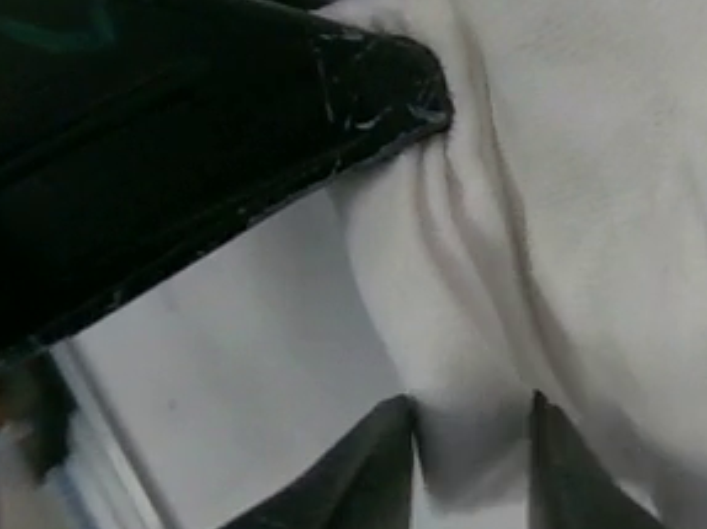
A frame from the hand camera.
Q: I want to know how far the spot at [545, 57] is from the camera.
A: 13.8 cm
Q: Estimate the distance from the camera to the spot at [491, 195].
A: 14.9 cm
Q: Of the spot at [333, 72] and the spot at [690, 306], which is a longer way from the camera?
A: The spot at [333, 72]
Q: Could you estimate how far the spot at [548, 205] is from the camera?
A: 14.3 cm
